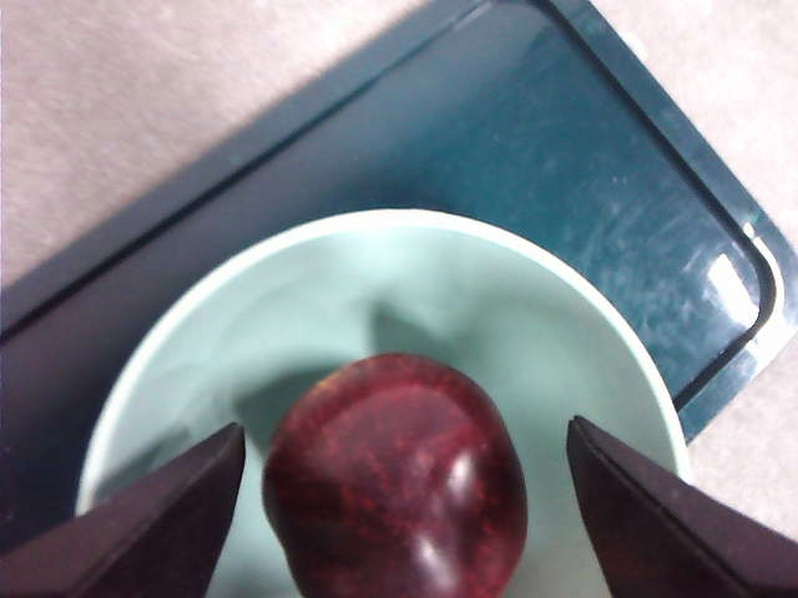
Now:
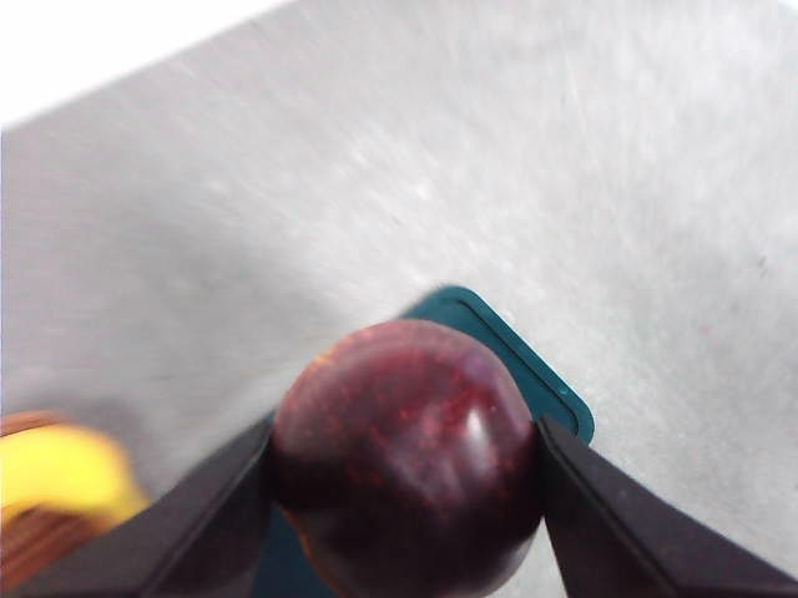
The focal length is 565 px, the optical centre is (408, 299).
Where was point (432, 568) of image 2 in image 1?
moved
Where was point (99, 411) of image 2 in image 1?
out of view
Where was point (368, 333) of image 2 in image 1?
moved
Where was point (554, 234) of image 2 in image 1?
out of view
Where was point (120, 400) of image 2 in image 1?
out of view
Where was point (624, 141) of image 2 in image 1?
out of view
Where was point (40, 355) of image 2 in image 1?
out of view
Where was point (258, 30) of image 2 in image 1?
out of view
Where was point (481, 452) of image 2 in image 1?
moved
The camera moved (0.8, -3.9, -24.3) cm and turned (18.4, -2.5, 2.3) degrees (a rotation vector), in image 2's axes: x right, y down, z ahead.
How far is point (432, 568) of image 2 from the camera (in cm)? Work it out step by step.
Match in image 1: it moved, so can't triangulate
Depth by eye: about 9.6 cm
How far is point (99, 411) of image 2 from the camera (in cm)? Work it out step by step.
Match in image 1: out of view, so can't triangulate
Depth by eye: about 39.9 cm
